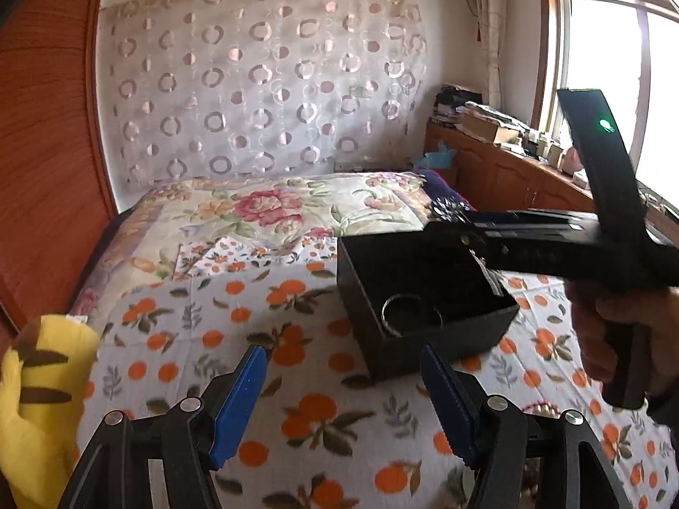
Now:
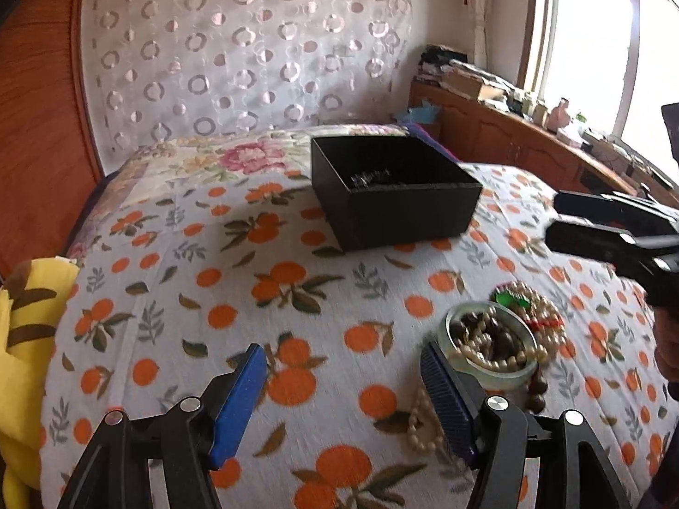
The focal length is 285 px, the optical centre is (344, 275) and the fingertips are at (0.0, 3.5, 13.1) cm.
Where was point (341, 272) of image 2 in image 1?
[372, 407]
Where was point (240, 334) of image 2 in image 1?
[274, 475]
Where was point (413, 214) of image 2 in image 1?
[449, 345]
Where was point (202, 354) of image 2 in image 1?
[237, 491]
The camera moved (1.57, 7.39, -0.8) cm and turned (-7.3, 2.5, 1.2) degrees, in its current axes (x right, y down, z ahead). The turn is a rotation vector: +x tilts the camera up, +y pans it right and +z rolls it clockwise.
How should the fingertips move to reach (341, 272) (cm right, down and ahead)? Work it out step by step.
Match in image 1: (372, 407)
Lens distortion: too large to triangulate
Estimated depth ≈ 21.3 cm
Right of the camera = (x - centre x) · depth / focal length = (341 - 344) · 21.3 / 285 = -0.2 cm
Down from the camera = (y - centre y) · depth / focal length = (272 - 275) · 21.3 / 285 = -0.2 cm
Offset = (right, down, depth) - fingertips = (-0.2, -0.2, 21.3) - (0.0, 3.5, 13.1) = (-0.2, -3.7, 8.2) cm
Between the fingers? no
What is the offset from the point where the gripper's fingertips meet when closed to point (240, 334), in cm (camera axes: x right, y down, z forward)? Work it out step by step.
Match in image 1: (274, 475)
Lens distortion: too large to triangulate
Estimated depth ≈ 16.9 cm
Right of the camera ≈ -6.6 cm
Down from the camera ≈ 3.8 cm
Offset = (right, down, depth) - fingertips = (-6.6, 3.8, 16.9) - (0.0, 3.5, 13.1) = (-6.6, 0.3, 3.8) cm
Between the fingers? no
